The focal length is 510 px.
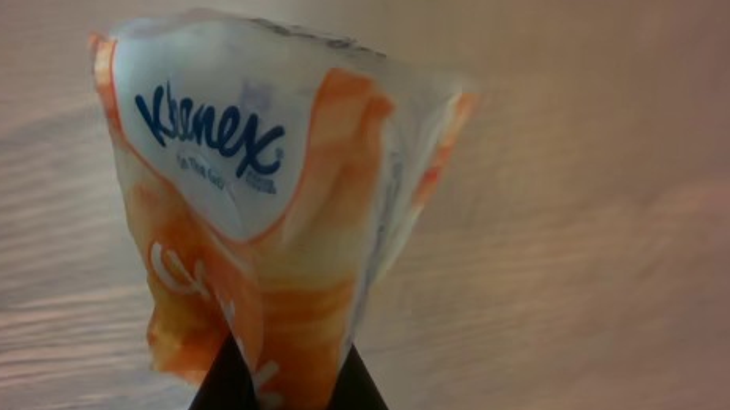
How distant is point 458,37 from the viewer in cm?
33.7

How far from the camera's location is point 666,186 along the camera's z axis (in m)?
0.40

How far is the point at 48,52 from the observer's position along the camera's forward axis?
27.6 centimetres

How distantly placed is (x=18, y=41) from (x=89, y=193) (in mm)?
97

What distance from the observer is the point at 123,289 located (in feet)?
1.02

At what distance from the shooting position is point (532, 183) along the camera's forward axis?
368mm

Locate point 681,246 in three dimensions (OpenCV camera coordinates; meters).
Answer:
(0.232, 0.030, 0.408)

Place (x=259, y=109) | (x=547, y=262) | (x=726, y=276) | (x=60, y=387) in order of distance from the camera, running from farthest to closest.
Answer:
(x=726, y=276), (x=547, y=262), (x=60, y=387), (x=259, y=109)

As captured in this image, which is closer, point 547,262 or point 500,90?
point 500,90

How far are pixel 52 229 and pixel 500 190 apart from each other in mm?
292

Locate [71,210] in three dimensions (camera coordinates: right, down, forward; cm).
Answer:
(-17.9, 0.4, 29.5)

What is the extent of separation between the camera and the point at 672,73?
0.38m

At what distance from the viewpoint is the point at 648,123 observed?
0.38 meters

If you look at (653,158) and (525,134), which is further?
(653,158)

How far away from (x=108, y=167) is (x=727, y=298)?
459 mm

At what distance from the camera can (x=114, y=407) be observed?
0.32m

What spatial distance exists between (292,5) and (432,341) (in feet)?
0.80

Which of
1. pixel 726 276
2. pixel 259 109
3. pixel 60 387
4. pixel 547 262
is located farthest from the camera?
pixel 726 276

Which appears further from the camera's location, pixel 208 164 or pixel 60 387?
pixel 60 387

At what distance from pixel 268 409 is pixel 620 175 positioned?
37.6 cm

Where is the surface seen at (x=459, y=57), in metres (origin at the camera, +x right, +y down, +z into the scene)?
(0.061, -0.097, 0.340)

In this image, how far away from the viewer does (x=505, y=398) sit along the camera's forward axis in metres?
0.39

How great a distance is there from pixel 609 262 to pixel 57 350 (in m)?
0.38
